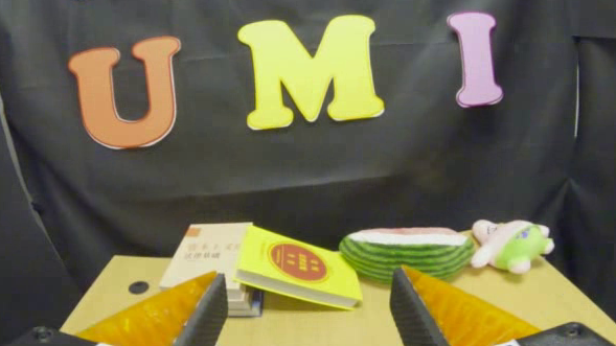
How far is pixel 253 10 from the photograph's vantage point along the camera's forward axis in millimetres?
754

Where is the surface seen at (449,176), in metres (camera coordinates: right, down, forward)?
(0.409, 0.016, 0.940)

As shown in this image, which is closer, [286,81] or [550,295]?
[550,295]

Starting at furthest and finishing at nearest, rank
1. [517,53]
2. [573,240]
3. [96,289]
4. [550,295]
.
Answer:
1. [573,240]
2. [517,53]
3. [96,289]
4. [550,295]

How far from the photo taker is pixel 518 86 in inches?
34.14

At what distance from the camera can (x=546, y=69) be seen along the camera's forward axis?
0.854 meters

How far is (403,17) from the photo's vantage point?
785 mm

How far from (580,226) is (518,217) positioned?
281mm

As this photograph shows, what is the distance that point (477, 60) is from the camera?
831 millimetres

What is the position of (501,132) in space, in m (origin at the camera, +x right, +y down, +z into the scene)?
(0.583, -0.131, 0.912)

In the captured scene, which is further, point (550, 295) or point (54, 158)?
point (54, 158)

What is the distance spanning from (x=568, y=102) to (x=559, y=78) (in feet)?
0.341

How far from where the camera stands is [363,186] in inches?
36.11

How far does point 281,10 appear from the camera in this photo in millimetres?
760

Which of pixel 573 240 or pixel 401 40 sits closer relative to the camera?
pixel 401 40

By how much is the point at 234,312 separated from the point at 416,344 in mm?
623

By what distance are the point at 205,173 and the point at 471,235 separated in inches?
29.64

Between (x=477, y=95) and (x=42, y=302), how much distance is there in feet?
5.041

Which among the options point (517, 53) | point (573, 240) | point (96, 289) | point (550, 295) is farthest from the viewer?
point (573, 240)

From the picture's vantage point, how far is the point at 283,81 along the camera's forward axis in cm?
81.6

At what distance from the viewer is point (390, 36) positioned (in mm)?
800

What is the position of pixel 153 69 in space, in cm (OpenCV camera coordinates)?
(-39.8, -29.7, 77.7)

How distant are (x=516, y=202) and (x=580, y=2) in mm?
831
